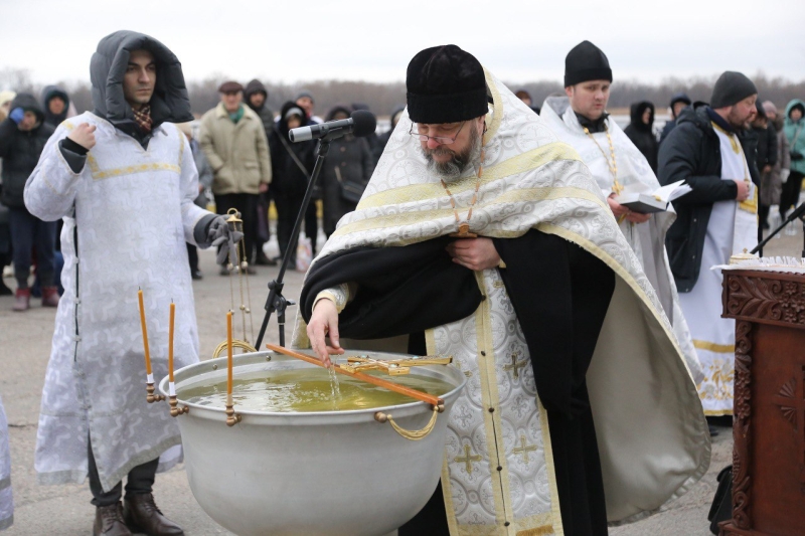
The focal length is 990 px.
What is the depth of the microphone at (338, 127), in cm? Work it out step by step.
Edges: (289, 140), (376, 119)
True span parallel to the image plane: about 30.0 cm
Apparent span = sqrt((376 - 289)^2 + (140 - 119)^2) = 89 px
Depth = focal length * true span / apparent span = 990 * 30.0 / 89 = 333.7 cm
